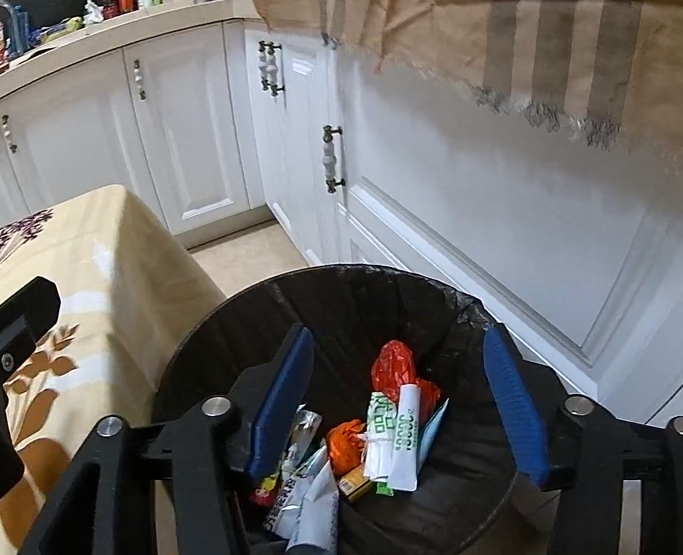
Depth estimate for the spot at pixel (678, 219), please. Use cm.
17.3
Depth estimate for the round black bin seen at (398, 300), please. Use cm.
34.6
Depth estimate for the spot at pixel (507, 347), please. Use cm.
10.0
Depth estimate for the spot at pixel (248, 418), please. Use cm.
7.9
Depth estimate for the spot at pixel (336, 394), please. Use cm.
35.7
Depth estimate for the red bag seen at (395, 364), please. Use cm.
35.1
